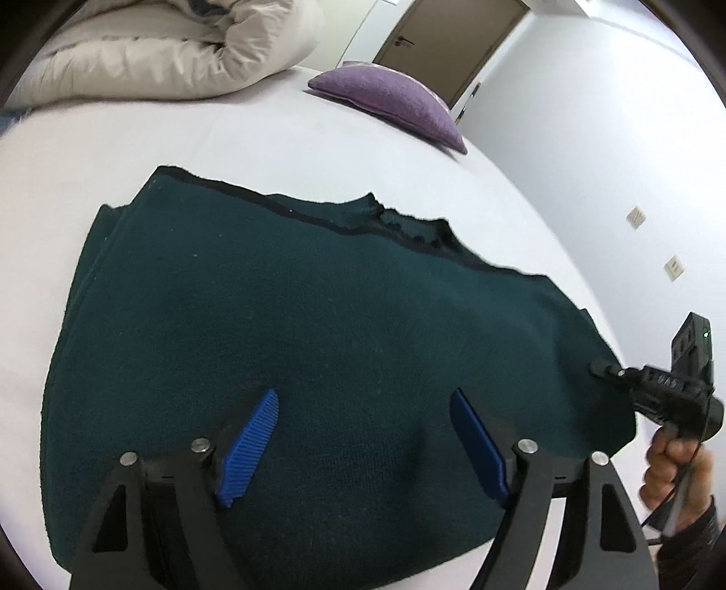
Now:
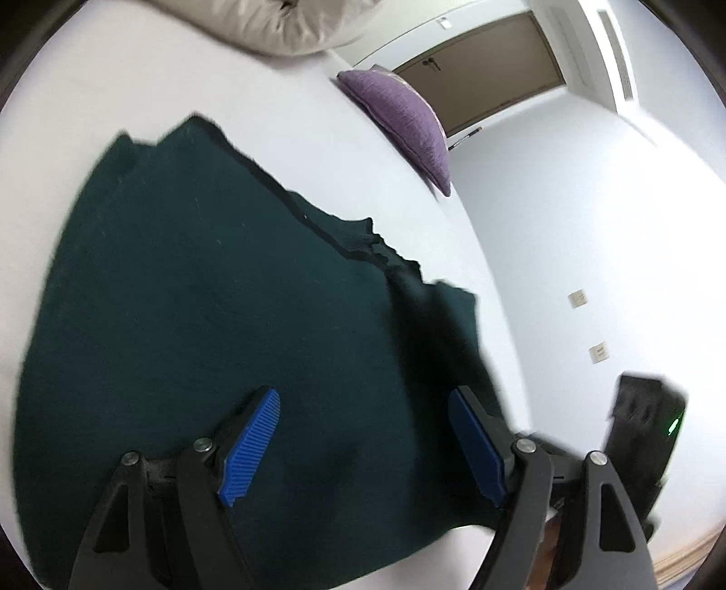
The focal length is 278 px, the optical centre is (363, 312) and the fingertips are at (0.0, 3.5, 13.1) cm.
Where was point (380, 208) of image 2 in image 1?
[387, 183]
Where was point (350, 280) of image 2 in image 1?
[353, 257]
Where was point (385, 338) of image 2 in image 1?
[400, 312]
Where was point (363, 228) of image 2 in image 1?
[364, 204]
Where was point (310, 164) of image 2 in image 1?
[294, 168]
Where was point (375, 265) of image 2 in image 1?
[384, 236]
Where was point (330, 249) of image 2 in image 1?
[327, 233]
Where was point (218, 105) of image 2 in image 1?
[185, 153]
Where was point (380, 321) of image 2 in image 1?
[395, 292]
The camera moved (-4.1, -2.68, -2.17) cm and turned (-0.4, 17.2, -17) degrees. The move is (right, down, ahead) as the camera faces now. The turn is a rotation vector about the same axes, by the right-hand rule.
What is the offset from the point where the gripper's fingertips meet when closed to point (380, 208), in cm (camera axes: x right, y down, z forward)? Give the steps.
Match in image 1: (387, 183)
Lens distortion: too large to triangulate
Depth by eye ~ 33.8 cm
Right of the camera ~ 2.3 cm
Down from the camera ~ -13.4 cm
From the fingertips = (right, down, depth) - fingertips = (2.3, -13.4, 33.8) - (0.0, 3.5, 13.1) = (2.3, -16.9, 20.7) cm
Between the fingers? no
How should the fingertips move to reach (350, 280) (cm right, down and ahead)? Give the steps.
Match in image 1: (353, 257)
Lens distortion: small
With the camera's turn undone = (353, 257) rotated by (0.4, -17.2, 17) degrees = (285, 239)
Parallax in x = 285 - 350 = -65 px
Pixels from centre = 285 - 363 = -78 px
Depth = (focal length * move right - pixels from centre * move ahead) / parallax = (278 * (-4.1) - (-78) * (-2.17)) / (-65) = (-1139.8 - 169.26) / (-65) = -1309.06 / (-65) = 20.1 cm
Right of the camera = (x - centre x) * depth / focal length = (350 - 363) * 20.1 / 278 = -0.9 cm
Down from the camera = (y - centre y) * depth / focal length = (280 - 312) * 20.1 / 278 = -2.3 cm
From the fingertips = (right, down, depth) - fingertips = (-0.9, -2.3, 20.1) - (0.0, 3.5, 13.1) = (-0.9, -5.8, 7.0) cm
Between the fingers? no
